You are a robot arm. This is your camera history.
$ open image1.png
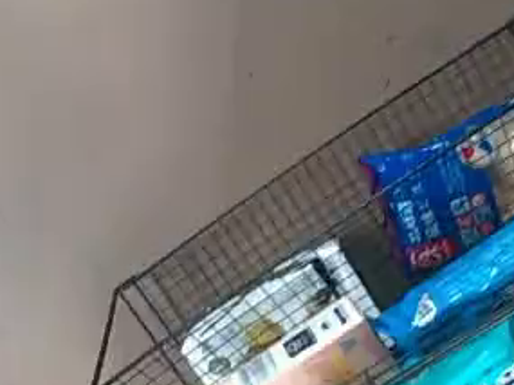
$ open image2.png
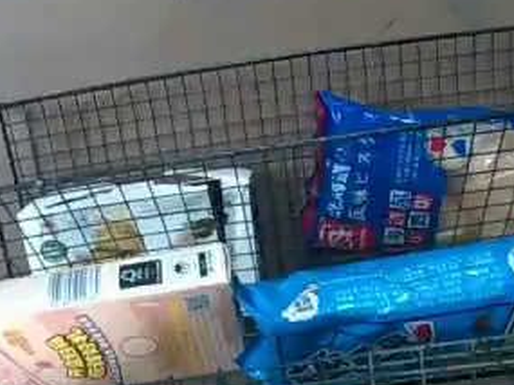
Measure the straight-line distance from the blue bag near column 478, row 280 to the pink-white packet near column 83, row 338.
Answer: 0.190 metres
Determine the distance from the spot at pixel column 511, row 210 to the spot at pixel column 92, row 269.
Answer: 0.285 metres
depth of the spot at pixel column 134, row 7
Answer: 0.506 metres
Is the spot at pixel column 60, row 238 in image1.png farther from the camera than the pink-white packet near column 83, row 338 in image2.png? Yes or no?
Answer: yes
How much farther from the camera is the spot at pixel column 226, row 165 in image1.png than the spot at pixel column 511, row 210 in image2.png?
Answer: 0.158 metres
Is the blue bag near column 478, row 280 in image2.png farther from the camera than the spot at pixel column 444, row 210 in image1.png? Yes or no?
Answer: no
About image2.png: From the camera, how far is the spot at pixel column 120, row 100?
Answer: 0.514 metres
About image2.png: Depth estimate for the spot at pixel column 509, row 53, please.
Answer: 0.504 metres
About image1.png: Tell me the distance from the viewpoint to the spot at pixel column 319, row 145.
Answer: 0.621 metres
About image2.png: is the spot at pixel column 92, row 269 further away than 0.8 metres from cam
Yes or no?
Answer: no
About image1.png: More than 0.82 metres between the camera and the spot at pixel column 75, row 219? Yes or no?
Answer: no
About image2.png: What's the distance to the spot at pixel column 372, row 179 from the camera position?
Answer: 0.462 metres
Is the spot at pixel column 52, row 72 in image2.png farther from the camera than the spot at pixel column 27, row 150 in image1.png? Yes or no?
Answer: no
